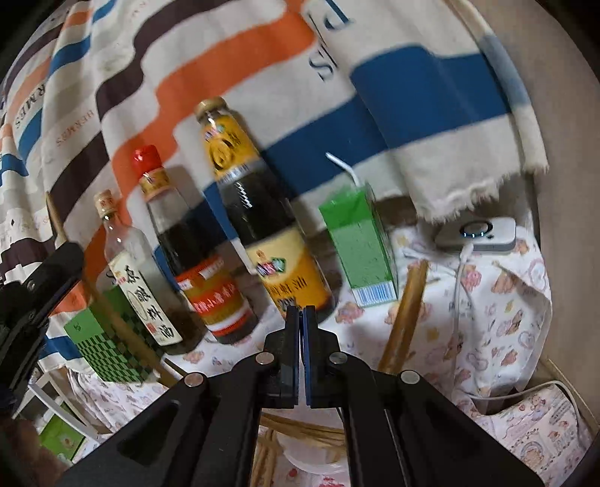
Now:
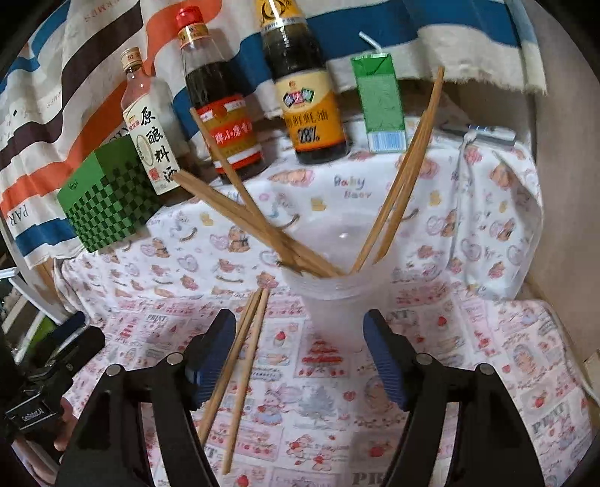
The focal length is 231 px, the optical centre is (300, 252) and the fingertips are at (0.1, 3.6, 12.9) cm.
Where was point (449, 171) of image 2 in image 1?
[446, 304]
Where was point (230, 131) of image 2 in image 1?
[211, 299]
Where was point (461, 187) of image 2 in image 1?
[460, 311]
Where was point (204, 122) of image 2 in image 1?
[184, 290]
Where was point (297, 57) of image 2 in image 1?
[259, 222]
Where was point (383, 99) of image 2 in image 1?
[362, 250]
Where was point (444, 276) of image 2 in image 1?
[452, 396]
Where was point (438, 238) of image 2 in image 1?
[441, 363]
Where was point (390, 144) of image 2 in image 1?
[378, 296]
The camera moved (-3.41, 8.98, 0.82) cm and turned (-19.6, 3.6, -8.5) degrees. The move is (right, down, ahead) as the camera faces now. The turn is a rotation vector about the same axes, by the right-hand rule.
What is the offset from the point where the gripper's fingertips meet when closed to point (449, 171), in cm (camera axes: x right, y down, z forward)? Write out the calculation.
Same point in image 1: (446, 304)
Lens distortion: too large to triangulate
Depth ≈ 19.8 cm
Right of the camera ≈ 16.0 cm
Down from the camera ≈ -8.7 cm
From the fingertips = (right, down, depth) − fingertips = (16.0, -8.7, 19.8) − (0.1, 3.6, 12.9) = (15.9, -12.3, 6.9) cm
Is that point where the fingertips would close? no
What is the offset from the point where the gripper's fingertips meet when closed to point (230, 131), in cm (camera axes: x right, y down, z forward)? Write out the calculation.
Same point in image 1: (211, 299)
Lens distortion: too large to triangulate
Depth ≈ 22.3 cm
Right of the camera ≈ -7.8 cm
Down from the camera ≈ -13.5 cm
From the fingertips = (right, down, depth) − fingertips = (-7.8, -13.5, 22.3) − (0.1, 3.6, 12.9) = (-7.9, -17.1, 9.4) cm
Is that point where the fingertips would close? no
